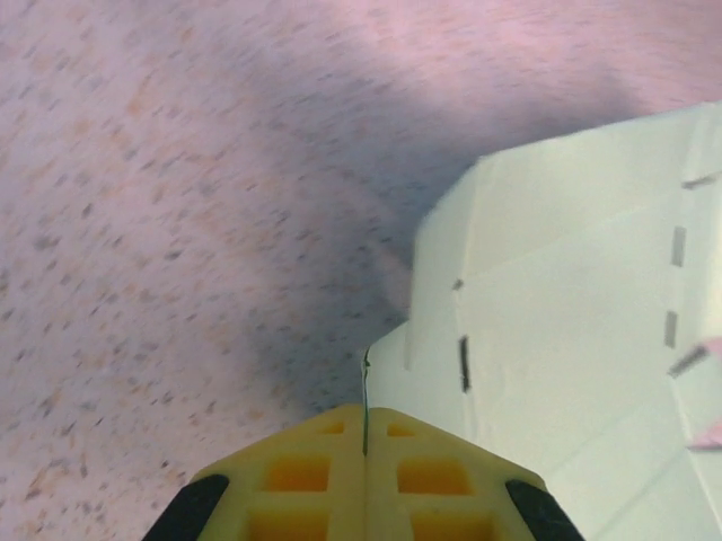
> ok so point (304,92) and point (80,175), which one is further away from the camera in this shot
Point (304,92)
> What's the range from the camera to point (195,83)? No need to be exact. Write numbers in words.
Sixteen centimetres
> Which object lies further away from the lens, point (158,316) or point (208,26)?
Point (208,26)
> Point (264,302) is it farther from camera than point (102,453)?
Yes
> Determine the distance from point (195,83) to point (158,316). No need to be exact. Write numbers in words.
Nine centimetres
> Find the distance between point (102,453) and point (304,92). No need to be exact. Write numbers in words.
Fourteen centimetres
